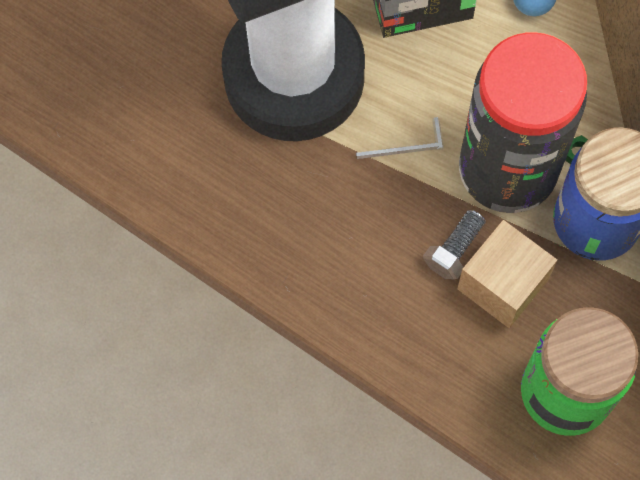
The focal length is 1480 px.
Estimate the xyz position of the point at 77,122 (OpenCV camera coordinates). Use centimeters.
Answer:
(-17.6, -8.5, 107.5)

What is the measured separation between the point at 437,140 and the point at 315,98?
0.094 meters

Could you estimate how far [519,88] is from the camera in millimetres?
914

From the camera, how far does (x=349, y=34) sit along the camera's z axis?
105.6 centimetres

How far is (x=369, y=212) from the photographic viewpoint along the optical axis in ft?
3.444

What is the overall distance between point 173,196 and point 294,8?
19.8cm

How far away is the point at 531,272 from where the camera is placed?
38.83 inches

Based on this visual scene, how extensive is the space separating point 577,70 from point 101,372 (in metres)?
0.917

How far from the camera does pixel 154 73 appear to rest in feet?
3.567

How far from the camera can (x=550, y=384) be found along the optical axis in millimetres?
916

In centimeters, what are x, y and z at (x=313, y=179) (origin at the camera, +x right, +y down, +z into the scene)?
(-0.5, -4.3, 105.9)

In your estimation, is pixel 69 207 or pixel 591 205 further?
pixel 69 207

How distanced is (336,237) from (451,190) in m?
0.089

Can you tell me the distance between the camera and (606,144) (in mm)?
953

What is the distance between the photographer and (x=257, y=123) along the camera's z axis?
1050mm

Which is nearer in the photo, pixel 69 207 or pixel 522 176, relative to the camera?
pixel 522 176

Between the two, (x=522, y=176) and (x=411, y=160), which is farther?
(x=411, y=160)
